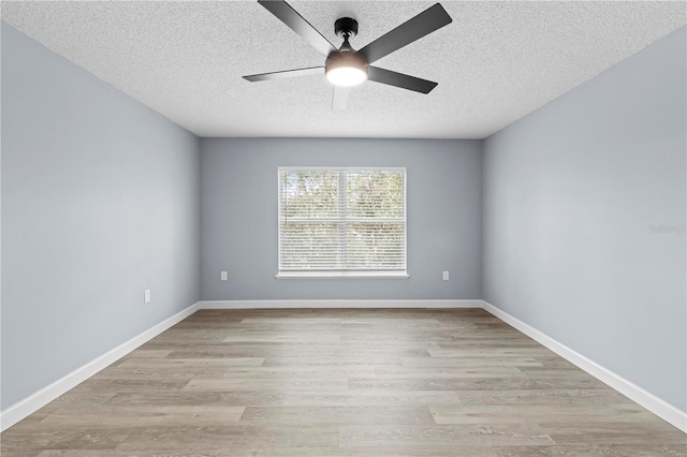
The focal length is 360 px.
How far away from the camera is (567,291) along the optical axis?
323 centimetres

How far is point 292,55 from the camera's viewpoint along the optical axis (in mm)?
2551

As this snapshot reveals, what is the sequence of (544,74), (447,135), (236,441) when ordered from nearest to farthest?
1. (236,441)
2. (544,74)
3. (447,135)

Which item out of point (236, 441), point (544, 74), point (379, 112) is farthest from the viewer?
point (379, 112)

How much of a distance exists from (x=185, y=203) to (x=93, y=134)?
1.72 m

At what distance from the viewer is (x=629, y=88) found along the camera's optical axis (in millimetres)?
2541

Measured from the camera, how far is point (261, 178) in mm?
4996

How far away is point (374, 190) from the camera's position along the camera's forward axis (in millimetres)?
5078

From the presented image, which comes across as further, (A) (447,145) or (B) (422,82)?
(A) (447,145)

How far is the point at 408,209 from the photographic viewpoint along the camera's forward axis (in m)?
5.05

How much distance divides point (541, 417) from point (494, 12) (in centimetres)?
242

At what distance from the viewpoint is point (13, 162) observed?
7.15 feet

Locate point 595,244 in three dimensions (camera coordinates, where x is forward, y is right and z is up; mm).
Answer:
(2877, 2005, -124)

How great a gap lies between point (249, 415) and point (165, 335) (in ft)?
6.84

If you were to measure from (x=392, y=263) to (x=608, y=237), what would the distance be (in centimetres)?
273

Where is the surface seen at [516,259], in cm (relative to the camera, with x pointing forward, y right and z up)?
(415, 199, -35)

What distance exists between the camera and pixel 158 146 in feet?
12.8

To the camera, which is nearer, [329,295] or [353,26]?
[353,26]

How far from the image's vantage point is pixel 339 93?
8.46ft

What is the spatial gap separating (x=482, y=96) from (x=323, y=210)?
2.52 m

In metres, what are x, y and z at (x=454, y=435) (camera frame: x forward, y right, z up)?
(2.04, 0.63, -1.17)

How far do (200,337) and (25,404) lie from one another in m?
1.63

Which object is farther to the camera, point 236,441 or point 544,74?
point 544,74
